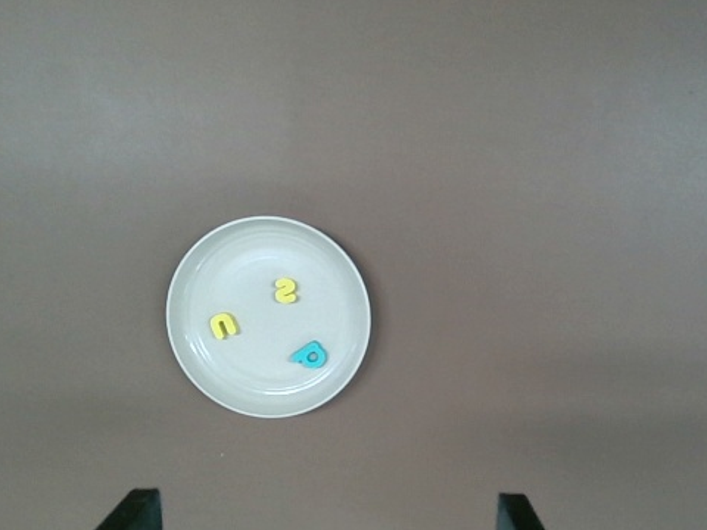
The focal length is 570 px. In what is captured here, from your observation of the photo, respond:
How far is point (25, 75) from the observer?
1.869ft

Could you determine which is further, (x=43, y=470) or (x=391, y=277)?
(x=43, y=470)

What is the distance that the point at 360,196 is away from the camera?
56.0 centimetres

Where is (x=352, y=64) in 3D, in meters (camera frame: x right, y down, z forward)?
(0.000, -0.189, 0.549)

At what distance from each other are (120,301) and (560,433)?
0.471 metres

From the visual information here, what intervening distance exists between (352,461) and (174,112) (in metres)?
0.393

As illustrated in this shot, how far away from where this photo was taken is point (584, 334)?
559 millimetres

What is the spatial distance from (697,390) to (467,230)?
287 millimetres

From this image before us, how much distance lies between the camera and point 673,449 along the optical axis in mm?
564

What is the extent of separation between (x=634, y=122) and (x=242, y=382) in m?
0.459

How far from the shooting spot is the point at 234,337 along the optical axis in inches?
22.69

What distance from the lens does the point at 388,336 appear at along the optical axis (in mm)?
571

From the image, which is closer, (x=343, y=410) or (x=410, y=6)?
(x=410, y=6)

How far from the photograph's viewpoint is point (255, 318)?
22.55 inches

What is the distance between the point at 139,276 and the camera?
1.908 feet

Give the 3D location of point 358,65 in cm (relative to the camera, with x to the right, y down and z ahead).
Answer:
(0.5, -18.8, 54.9)

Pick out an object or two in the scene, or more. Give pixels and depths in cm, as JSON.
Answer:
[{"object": "beige plate", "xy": [251, 256], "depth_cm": 56.5}]
